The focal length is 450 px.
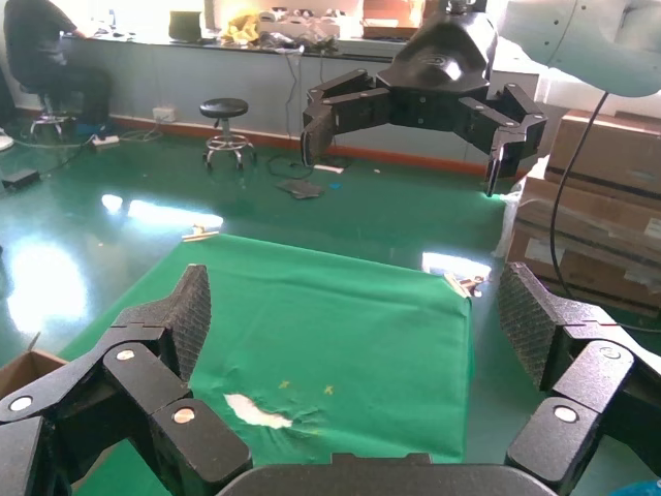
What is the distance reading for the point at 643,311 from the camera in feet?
5.922

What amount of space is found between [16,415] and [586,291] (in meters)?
2.159

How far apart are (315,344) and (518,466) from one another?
64.0 cm

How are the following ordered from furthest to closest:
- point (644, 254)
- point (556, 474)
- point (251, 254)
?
point (644, 254)
point (251, 254)
point (556, 474)

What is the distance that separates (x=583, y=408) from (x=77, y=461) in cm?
10.6

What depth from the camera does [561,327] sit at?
0.117m

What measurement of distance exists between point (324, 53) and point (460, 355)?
2889mm

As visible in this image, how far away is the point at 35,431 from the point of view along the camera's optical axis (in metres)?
0.082

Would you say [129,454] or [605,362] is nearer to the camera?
[605,362]

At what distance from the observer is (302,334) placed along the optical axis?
0.717 m

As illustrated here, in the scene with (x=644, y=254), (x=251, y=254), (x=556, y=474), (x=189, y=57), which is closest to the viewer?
(x=556, y=474)

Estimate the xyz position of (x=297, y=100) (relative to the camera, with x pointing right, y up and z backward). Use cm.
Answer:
(-24.2, 109.4, -334.7)

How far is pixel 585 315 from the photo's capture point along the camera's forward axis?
0.122 m

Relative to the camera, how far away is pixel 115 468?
52.1 centimetres

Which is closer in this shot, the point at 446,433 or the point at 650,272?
the point at 446,433

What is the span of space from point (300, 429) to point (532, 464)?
0.545 m

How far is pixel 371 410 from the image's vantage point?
605 millimetres

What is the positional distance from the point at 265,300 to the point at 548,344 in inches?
27.05

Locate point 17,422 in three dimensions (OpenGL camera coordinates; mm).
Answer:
(-60, -33, -84)

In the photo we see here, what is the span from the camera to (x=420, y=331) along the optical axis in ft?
2.411

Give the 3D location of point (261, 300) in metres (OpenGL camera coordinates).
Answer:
(-0.120, -0.091, -0.783)

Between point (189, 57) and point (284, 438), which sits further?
point (189, 57)

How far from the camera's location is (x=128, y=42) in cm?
343.3
